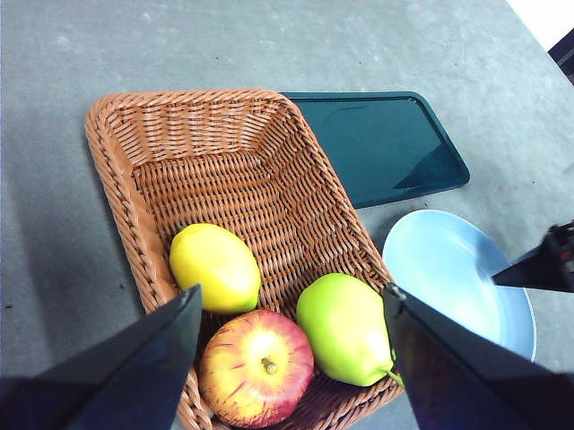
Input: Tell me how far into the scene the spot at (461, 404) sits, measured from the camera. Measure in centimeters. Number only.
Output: 6.4
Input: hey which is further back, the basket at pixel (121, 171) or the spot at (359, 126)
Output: spot at (359, 126)
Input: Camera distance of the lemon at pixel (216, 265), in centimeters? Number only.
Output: 29.3
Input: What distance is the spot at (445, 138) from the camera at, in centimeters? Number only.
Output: 58.7
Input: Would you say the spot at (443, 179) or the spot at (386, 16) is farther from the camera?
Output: spot at (386, 16)
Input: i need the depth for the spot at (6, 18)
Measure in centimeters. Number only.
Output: 39.9
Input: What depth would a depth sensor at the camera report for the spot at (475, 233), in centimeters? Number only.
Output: 50.0
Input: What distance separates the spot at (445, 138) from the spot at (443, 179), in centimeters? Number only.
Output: 7.6
